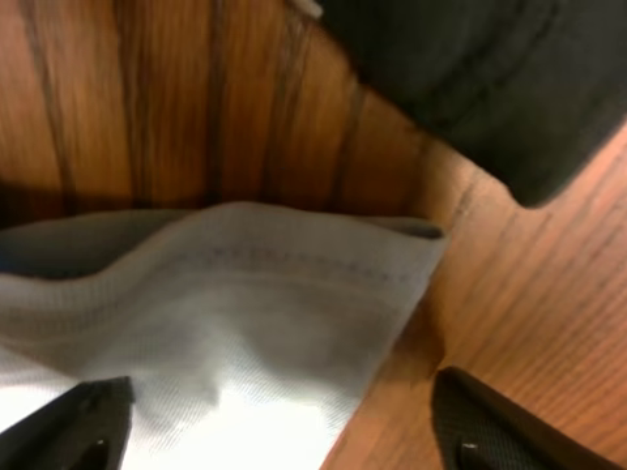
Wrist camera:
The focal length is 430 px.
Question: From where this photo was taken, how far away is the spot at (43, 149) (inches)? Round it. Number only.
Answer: 2

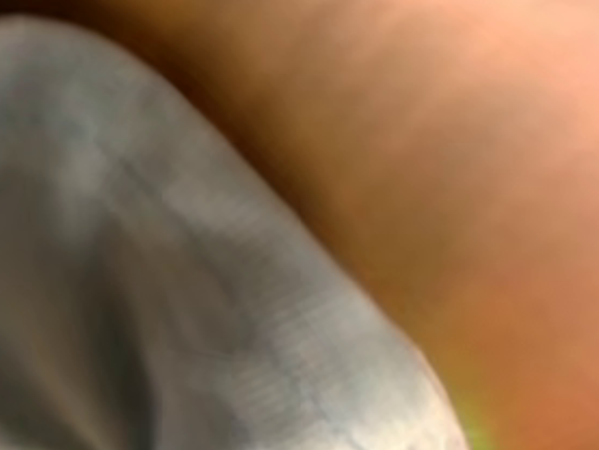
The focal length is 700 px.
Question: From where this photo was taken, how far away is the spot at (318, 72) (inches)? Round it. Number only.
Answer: 3

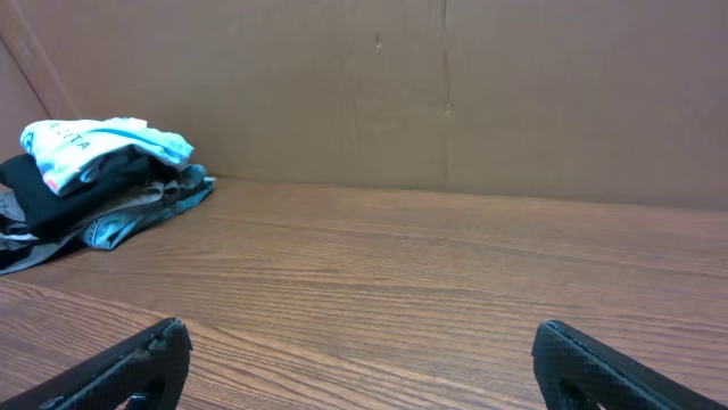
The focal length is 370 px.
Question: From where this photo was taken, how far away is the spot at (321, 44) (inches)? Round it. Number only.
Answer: 23

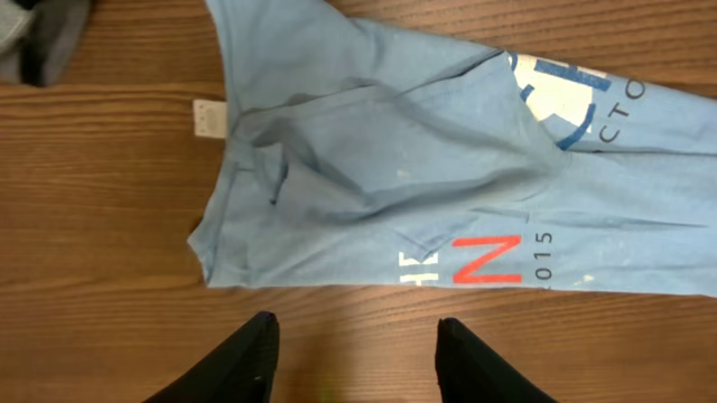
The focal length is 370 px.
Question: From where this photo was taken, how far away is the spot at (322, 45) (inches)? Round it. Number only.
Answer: 10

